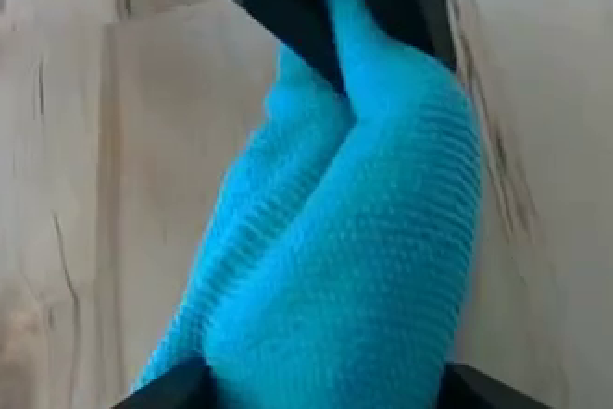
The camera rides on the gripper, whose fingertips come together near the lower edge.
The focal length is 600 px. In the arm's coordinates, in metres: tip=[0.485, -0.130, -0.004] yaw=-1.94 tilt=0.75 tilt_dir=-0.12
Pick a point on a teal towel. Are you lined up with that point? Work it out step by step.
Teal towel: pixel (319, 311)
Going straight down, the gripper lands at: (336, 393)
Gap right in the picture ≈ 0.000 m
Gap up in the picture ≈ 0.009 m
Picture right, in the arm's axes = (cos(yaw), sin(yaw)) = (cos(-1.94), sin(-1.94)) = (-0.361, -0.933)
Picture up, in the arm's axes = (-sin(yaw), cos(yaw)) = (0.933, -0.361)
Move = gap right × picture right + gap up × picture up = 0.000 × (-0.361, -0.933) + 0.009 × (0.933, -0.361) = (0.008, -0.003) m
Goal = tip + move = (0.485, -0.130) + (0.008, -0.003) = (0.493, -0.133) m
Length of the move = √(0.008² + (-0.003)²) = 0.009 m
Lined up (within 0.02 m)? 0.009 < 0.02, so yes
